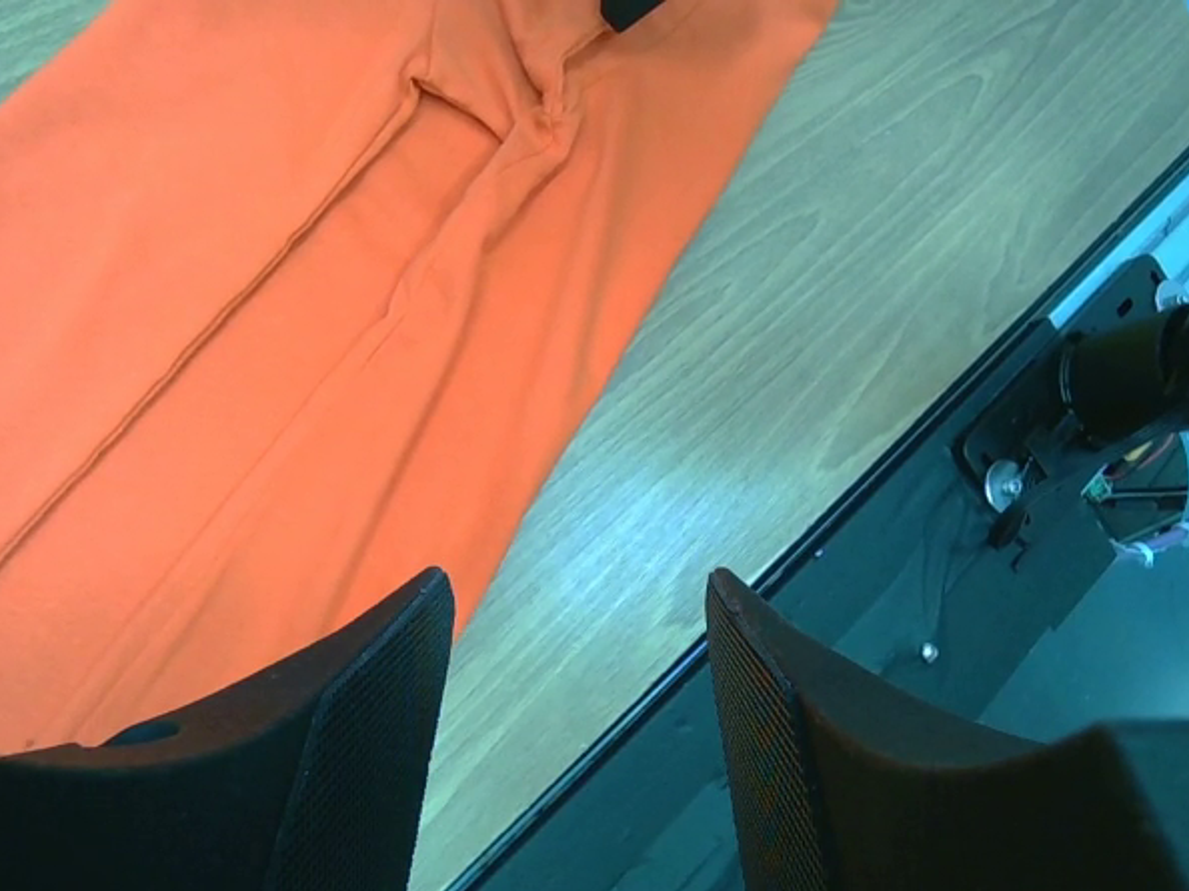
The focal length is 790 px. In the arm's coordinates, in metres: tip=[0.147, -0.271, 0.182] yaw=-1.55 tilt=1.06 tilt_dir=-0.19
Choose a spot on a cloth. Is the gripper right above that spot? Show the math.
Cloth: at (315, 261)
Going straight down, the gripper lands at: (440, 595)
Error right in the picture ~ -0.053 m
Error up in the picture ~ 0.127 m
Picture right, in the arm's axes = (cos(yaw), sin(yaw)) = (cos(-1.55), sin(-1.55)) = (0.021, -1.000)
Picture up, in the arm's axes = (-sin(yaw), cos(yaw)) = (1.000, 0.021)
Move = error right * picture right + error up * picture up = -0.053 * (0.021, -1.000) + 0.127 * (1.000, 0.021) = (0.126, 0.056) m
Target = tip + move = (0.147, -0.271) + (0.126, 0.056) = (0.273, -0.215) m
Distance to move = sqrt(0.126**2 + 0.056**2) = 0.138 m
Lined up (within 0.02 m)? 0.138 >= 0.02, so no
